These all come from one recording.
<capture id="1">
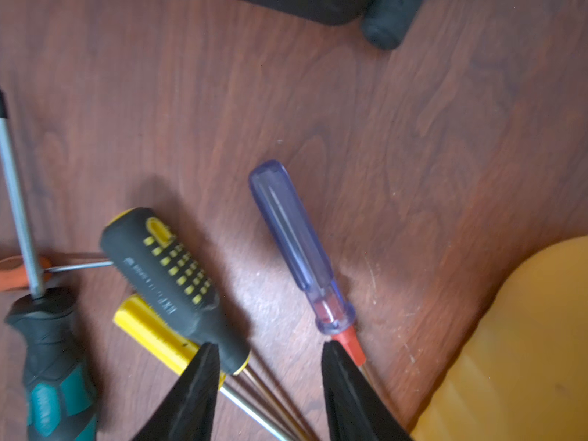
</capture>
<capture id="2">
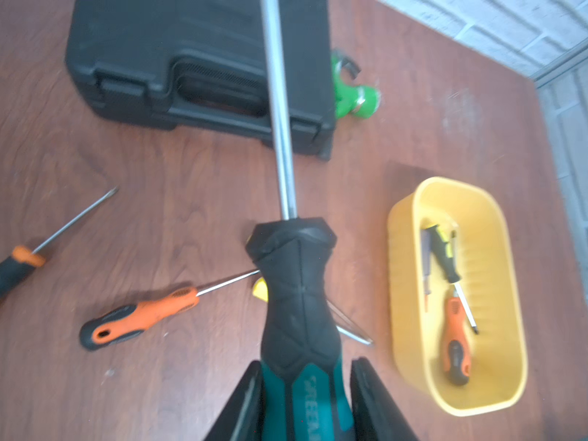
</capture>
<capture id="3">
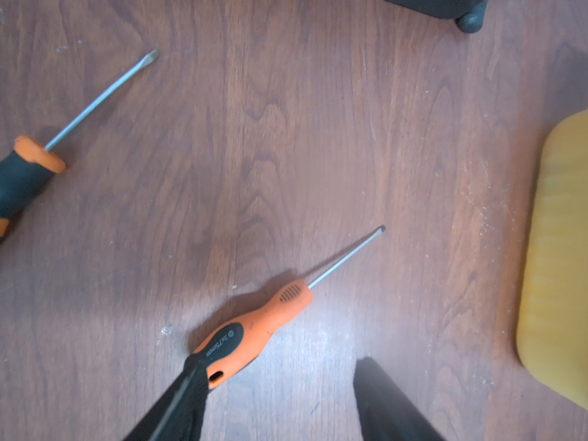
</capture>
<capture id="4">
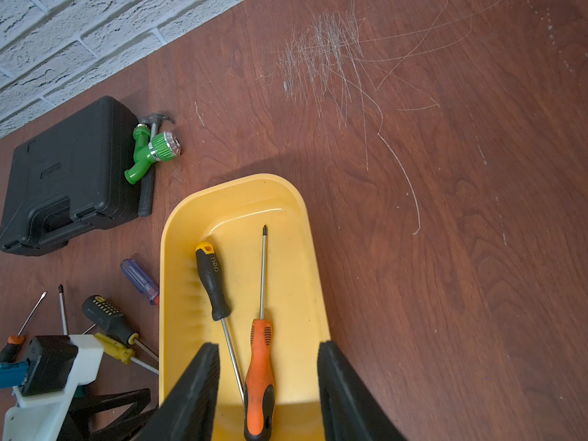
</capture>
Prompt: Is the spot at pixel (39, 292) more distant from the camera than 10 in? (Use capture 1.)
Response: no

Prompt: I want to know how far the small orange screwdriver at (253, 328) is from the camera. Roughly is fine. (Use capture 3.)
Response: 5 in

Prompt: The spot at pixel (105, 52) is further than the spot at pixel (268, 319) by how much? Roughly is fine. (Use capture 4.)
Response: 8 in

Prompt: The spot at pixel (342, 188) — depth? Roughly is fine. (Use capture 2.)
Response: 13 in

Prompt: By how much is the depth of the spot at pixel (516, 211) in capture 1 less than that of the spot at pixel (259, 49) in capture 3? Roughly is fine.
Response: 1 in

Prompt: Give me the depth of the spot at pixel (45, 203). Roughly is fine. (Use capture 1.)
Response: 5 in

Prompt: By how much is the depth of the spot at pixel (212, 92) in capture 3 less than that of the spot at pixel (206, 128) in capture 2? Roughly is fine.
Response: 4 in

